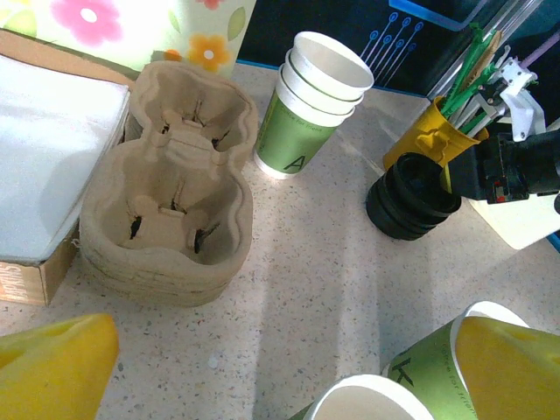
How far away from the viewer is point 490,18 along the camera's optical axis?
2.291 feet

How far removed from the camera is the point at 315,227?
385 mm

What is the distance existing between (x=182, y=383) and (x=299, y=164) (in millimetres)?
250

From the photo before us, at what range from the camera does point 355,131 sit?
21.99 inches

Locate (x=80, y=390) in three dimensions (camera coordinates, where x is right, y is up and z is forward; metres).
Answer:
(-0.047, -0.043, 0.079)

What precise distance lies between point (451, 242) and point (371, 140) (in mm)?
203

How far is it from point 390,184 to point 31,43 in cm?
38.2

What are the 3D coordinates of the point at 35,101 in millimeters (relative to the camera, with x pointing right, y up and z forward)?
(-210, 93, 289)

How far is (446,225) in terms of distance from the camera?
50.1cm

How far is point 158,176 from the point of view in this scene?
254 millimetres

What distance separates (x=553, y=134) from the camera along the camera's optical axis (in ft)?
0.996

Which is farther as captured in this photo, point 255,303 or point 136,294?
point 255,303

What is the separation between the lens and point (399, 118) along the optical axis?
0.663 m

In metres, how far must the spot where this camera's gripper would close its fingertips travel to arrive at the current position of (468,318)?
0.049

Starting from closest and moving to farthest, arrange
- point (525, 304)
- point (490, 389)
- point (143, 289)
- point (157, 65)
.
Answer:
point (490, 389)
point (143, 289)
point (157, 65)
point (525, 304)

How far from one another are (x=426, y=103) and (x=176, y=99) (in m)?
0.642

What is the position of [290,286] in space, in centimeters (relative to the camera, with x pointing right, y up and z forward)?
(1.0, -7.3, 32.4)

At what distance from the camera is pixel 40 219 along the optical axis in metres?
0.222

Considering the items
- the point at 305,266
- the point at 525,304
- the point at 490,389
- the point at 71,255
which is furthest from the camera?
the point at 525,304

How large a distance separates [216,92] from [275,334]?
0.228m

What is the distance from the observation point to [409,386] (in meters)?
0.262

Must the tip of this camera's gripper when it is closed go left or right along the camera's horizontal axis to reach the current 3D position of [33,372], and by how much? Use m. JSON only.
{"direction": "left", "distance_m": 0.049}

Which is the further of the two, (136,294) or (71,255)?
(71,255)

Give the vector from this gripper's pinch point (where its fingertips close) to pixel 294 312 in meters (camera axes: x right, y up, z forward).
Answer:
(0.012, -0.059, 0.216)

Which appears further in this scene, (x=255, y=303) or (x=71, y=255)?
(x=255, y=303)

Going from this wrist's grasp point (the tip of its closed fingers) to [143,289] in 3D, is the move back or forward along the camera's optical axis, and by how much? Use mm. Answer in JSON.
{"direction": "forward", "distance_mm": 113}

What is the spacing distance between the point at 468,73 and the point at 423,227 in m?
0.235
